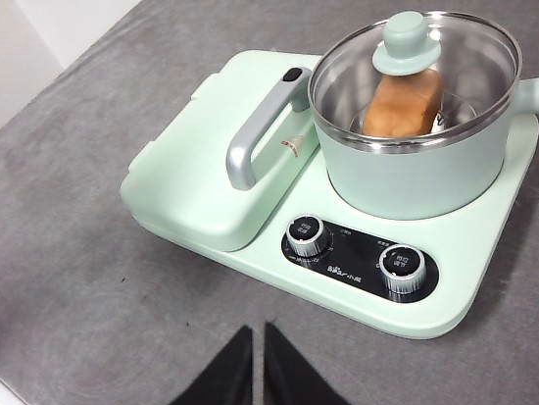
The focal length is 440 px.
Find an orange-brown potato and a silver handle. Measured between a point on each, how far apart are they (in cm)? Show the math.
Orange-brown potato: pixel (403, 103), depth ≈ 34.7 cm
Silver handle: pixel (260, 118), depth ≈ 41.0 cm
Offset across the image ≈ 11.1 cm
Depth offset = 41.0 - 34.7 = 6.3 cm
Total distance = √(offset across the image² + depth offset²) = √(11.1² + 6.3²) = 12.8 cm
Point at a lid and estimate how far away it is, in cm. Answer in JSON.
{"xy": [410, 61], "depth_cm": 32.9}
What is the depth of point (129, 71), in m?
0.825
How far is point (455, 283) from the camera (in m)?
0.333
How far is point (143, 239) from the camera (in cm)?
54.5
